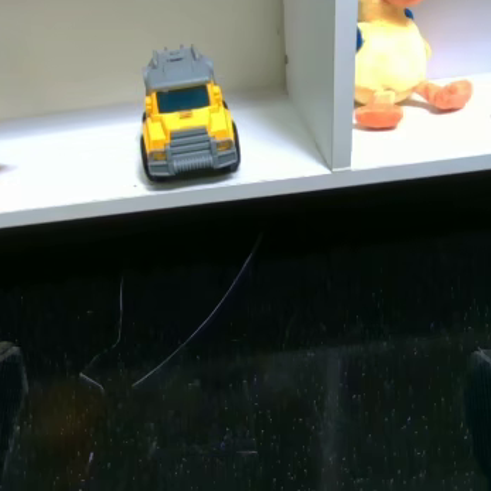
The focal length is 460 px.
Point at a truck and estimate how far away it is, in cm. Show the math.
Position in the image: (188, 143)
Edge pixels: (144, 117), (226, 107)
Apparent size = √((226 - 144)² + (117 - 107)²) = 83 px
Actual size ≈ 5.3 cm
Distance from the camera = focal length × actual size / apparent size = 460 × 5.3 / 83 = 29.4 cm
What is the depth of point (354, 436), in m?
0.248
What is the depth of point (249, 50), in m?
0.432
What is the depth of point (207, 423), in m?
0.265
